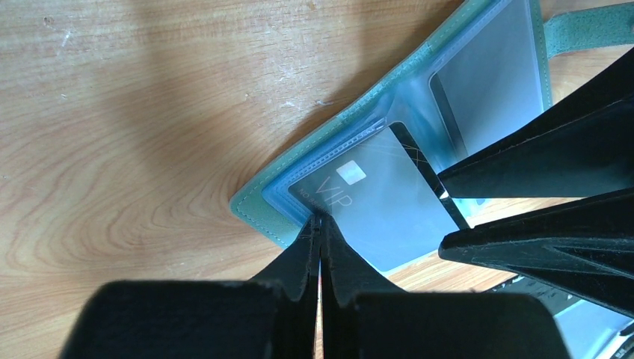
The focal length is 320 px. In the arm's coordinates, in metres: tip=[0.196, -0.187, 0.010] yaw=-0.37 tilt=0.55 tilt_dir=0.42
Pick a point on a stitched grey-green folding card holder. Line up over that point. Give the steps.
Stitched grey-green folding card holder: at (595, 28)
Spot straight below the gripper: (314, 212)
Offset right in the image ≈ 0.123 m
Offset up in the image ≈ 0.081 m
Image right, in the arm's axes = (cos(yaw), sin(yaw)) = (cos(-0.37), sin(-0.37)) = (0.932, -0.362)
Image up, in the arm's axes = (-sin(yaw), cos(yaw)) = (0.362, 0.932)
Move = offset right * image right + offset up * image up = 0.123 * (0.932, -0.362) + 0.081 * (0.362, 0.932) = (0.144, 0.031) m
New position = tip + move = (0.196, -0.187) + (0.144, 0.031) = (0.340, -0.156) m
Length of the move = sqrt(0.144^2 + 0.031^2) = 0.147 m
Lined up before moving (within 0.02 m)? 0.147 >= 0.02, so no
